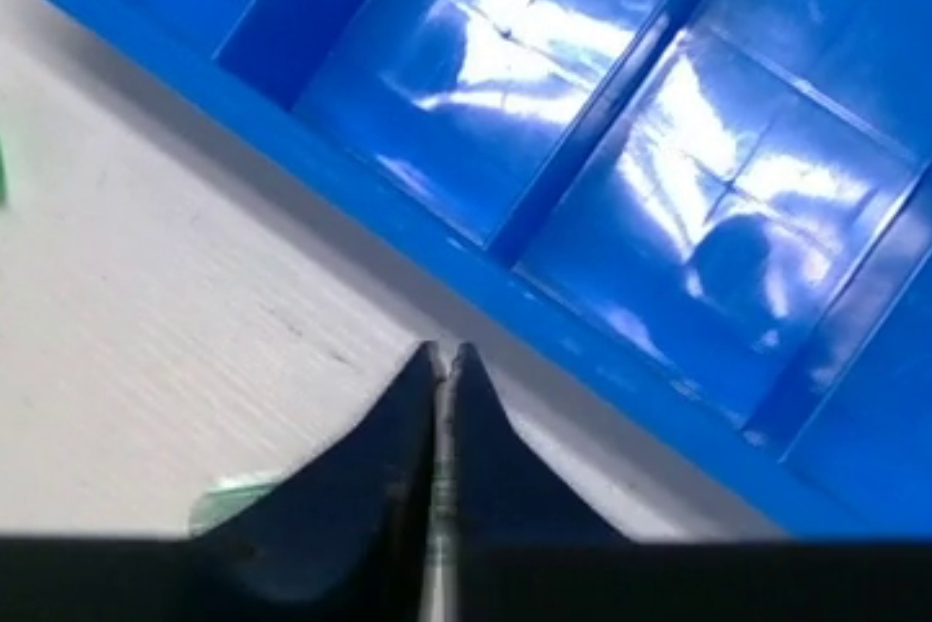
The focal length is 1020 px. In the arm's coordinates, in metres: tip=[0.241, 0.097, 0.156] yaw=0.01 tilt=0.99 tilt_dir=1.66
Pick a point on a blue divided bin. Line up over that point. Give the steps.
Blue divided bin: pixel (801, 6)
Where the gripper would land: (525, 357)
Gap right in the picture ≈ 0.079 m
Gap up in the picture ≈ 0.099 m
Picture right, in the arm's axes = (cos(yaw), sin(yaw)) = (cos(0.01), sin(0.01)) = (1.000, 0.010)
Picture up, in the arm's axes = (-sin(yaw), cos(yaw)) = (-0.010, 1.000)
Move = gap right * picture right + gap up * picture up = 0.079 * (1.000, 0.010) + 0.099 * (-0.010, 1.000) = (0.078, 0.100) m
New position = tip + move = (0.241, 0.097) + (0.078, 0.100) = (0.319, 0.197) m
Length of the move = sqrt(0.078^2 + 0.100^2) = 0.127 m
Already lined up (within 0.02 m)? 0.127 >= 0.02, so no
